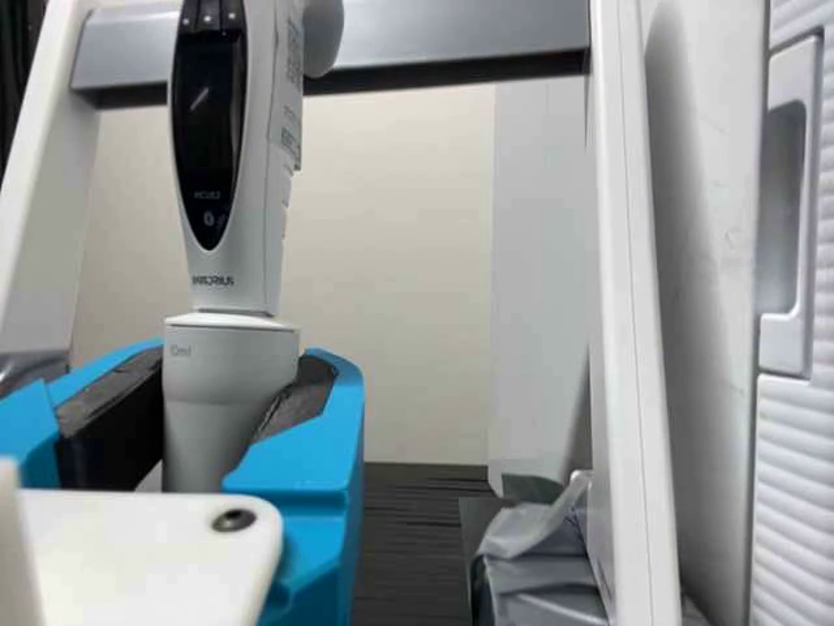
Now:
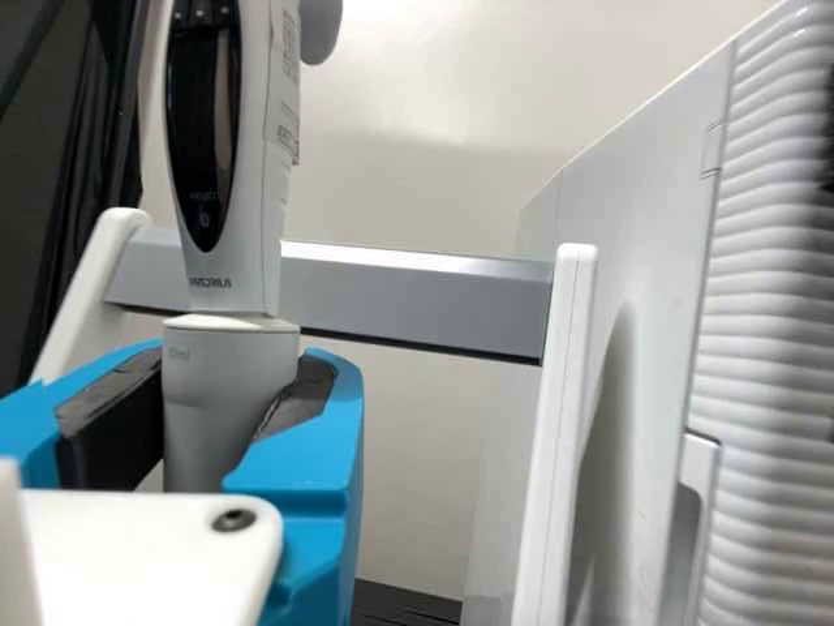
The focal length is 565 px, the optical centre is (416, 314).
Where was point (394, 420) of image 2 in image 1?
[381, 316]
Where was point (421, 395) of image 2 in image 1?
[406, 287]
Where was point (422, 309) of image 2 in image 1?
[445, 27]
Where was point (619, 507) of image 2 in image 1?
[684, 203]
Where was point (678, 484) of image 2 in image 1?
[766, 116]
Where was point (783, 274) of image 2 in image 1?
out of view
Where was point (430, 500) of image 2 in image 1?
[429, 387]
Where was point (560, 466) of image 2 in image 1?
[630, 144]
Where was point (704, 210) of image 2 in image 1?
out of view
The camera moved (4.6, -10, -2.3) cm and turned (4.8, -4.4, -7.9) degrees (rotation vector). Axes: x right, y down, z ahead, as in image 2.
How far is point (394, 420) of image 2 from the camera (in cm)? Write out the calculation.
Same point in image 1: (381, 316)
Lens distortion: small
With the camera's turn undone = (381, 316) rotated by (-4.8, 4.4, 7.9) degrees = (421, 361)
Disparity in y = 361 - 420 = -59 px
Pixels from centre = 361 - 314 = 47 px
Depth = (focal length * move down - pixels from centre * move ahead) / disparity = (565 * (-10) - 47 * (-2.3)) / (-59) = (-5650 - (-108.1)) / (-59) = -5541.9 / (-59) = 93.9 cm
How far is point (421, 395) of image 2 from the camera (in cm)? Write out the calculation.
Same point in image 1: (406, 287)
Lens distortion: small
With the camera's turn undone = (406, 287) rotated by (-4.8, 4.4, 7.9) degrees = (450, 336)
Disparity in y = 336 - 395 = -59 px
Pixels from centre = 336 - 314 = 22 px
Depth = (focal length * move down - pixels from centre * move ahead) / disparity = (565 * (-10) - 22 * (-2.3)) / (-59) = (-5650 - (-50.6)) / (-59) = -5599.4 / (-59) = 94.9 cm
